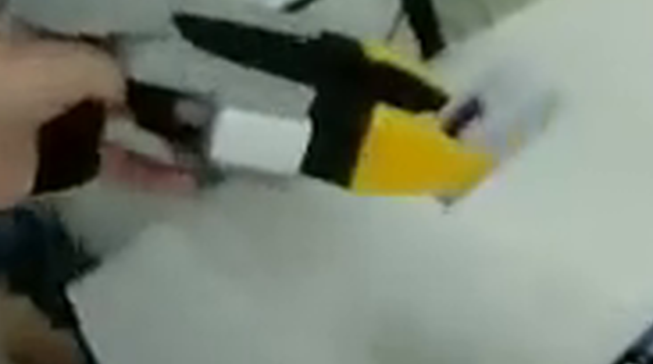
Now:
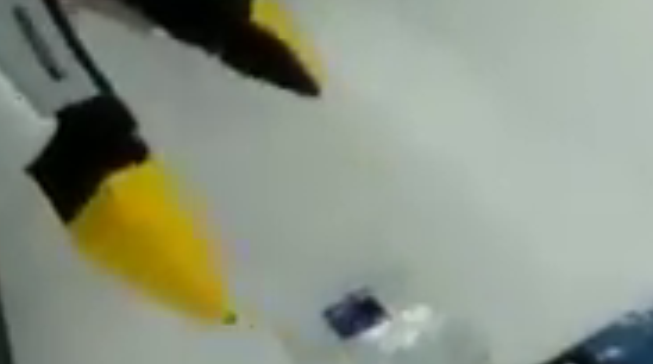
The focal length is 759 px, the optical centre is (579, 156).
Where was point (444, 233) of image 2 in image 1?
[501, 300]
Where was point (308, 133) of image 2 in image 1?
[369, 261]
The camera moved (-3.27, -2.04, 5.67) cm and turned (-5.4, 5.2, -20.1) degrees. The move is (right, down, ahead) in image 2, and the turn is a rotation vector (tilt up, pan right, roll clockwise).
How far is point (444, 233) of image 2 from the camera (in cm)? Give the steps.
Match in image 1: (501, 300)
Lens distortion: small
Corrected for the turn = (501, 300) rotated by (5.4, -5.2, 20.1) degrees = (400, 183)
Shift in y = 183 - 233 = -50 px
Pixels from centre = 183 - 156 = 27 px
Depth = (focal length * move down - pixels from centre * move ahead) / shift = (759 * (-2.04) - 27 * 5.67) / (-50) = (-1548.36 - 153.09) / (-50) = -1701.45 / (-50) = 34.0 cm
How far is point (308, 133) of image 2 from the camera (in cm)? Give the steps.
Match in image 1: (369, 261)
Lens distortion: too large to triangulate
Estimated depth ~ 38.6 cm
